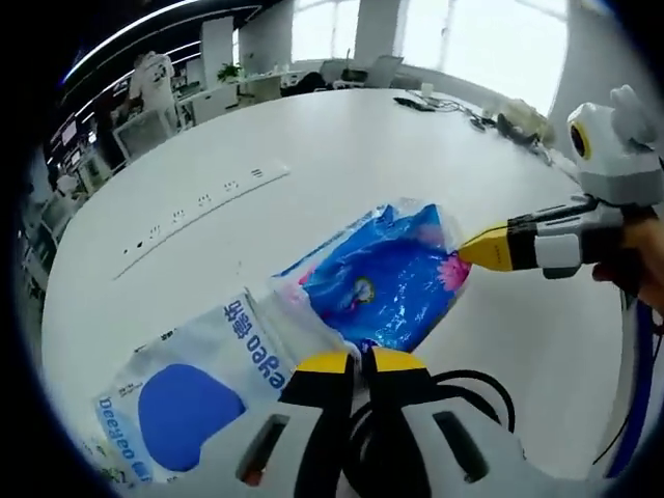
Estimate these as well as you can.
camera to the blue disc seen at 197,399 distance pls
I need it in centimetres. Return JSON.
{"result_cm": 9.4}

Which one is more in the foreground, the white table seen at 311,156 or the blue plastic bag seen at 379,280? Return JSON.
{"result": "blue plastic bag"}

How far is the point at 242,192 from where the picture was taken? I need it in centimetres. Return JSON.
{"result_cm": 24.9}

nearer the camera? the point at 242,355 or the white power strip seen at 203,204
Return JSON.
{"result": "point at 242,355"}

What's the distance from my viewpoint to the point at 445,251? I need it in centimetres. Return JSON.
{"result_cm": 17.3}

Work out how far the point at 269,164 is from the camera's viewpoint. I need it in centimetres. Return JSON.
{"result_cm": 29.5}

Of the two, the point at 447,343 and the point at 427,100, which one is farther back? Return JSON.
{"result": "point at 427,100"}

Please report the distance between the lens and the point at 472,212. I need it in centimetres. Return JSON.
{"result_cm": 25.3}

